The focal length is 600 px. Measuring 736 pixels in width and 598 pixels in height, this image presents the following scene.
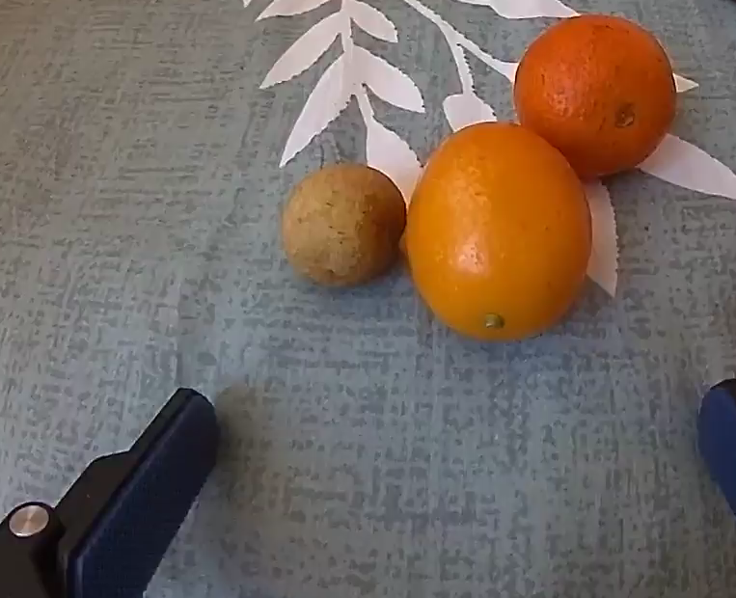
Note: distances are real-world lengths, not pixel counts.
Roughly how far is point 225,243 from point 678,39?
14.7 centimetres

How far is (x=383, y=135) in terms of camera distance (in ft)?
0.49

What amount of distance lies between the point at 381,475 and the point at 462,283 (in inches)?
1.56

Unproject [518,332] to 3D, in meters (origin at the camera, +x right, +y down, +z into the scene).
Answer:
(0.028, 0.006, 0.107)

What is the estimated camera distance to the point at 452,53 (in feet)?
0.53

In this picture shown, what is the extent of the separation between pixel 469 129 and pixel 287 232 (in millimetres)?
42

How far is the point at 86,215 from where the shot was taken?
5.90 inches

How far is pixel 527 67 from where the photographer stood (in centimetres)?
12.3

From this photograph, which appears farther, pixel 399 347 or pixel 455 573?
pixel 399 347

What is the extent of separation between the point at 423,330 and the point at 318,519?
4.4cm

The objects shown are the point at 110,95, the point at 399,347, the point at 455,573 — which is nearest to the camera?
the point at 455,573

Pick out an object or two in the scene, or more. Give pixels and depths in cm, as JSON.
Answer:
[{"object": "tablecloth", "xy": [78, 167], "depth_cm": 15.9}]

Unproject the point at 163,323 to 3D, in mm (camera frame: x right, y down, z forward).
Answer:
(-47, 6, 131)

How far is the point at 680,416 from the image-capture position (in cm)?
10.4

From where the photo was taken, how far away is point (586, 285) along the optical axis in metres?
0.12

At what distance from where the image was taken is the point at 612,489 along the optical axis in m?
0.10

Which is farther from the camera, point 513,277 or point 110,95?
point 110,95

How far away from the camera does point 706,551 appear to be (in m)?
0.09
